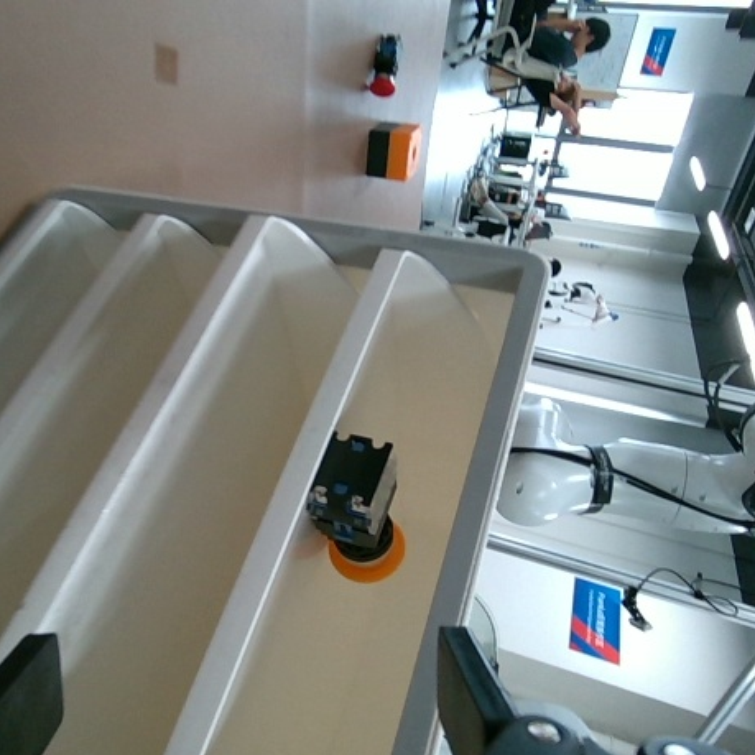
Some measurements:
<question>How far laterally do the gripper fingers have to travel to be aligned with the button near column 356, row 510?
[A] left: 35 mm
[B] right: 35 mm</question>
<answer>B</answer>
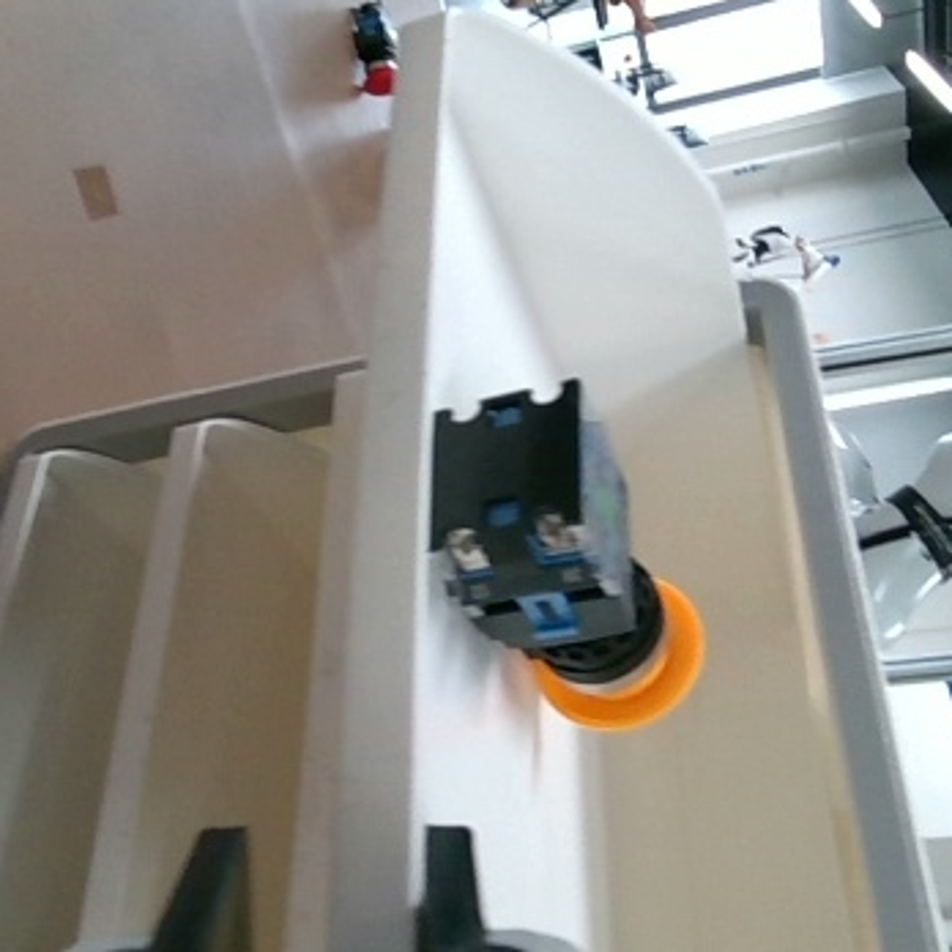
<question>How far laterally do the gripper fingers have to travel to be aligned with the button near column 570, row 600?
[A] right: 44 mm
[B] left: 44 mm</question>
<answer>A</answer>
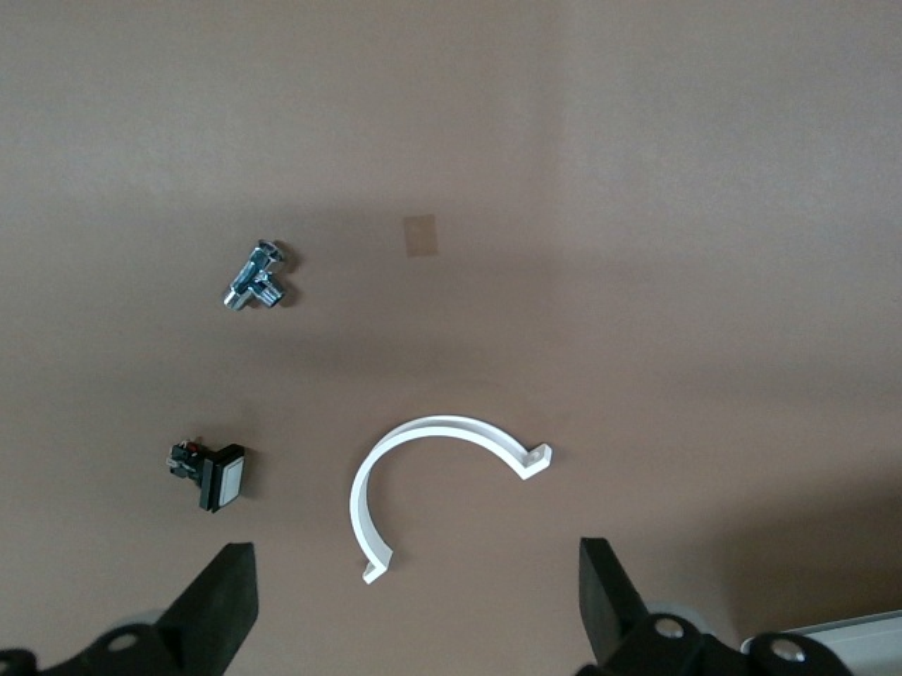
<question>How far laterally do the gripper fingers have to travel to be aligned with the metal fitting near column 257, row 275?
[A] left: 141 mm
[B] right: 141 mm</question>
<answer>A</answer>
